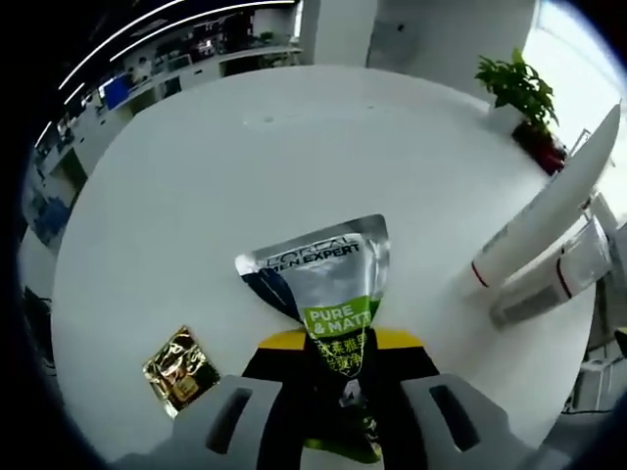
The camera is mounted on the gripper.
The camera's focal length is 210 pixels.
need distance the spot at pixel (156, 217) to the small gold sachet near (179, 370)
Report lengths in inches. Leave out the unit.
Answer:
6.1
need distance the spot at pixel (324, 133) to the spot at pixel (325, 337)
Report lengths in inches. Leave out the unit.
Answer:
9.9
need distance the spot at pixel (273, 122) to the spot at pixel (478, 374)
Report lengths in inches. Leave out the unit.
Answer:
15.2
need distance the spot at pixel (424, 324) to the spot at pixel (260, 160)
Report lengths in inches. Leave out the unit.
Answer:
9.0
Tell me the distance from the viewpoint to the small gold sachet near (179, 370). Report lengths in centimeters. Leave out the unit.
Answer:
9.3
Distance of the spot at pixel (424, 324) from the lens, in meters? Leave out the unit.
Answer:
0.133
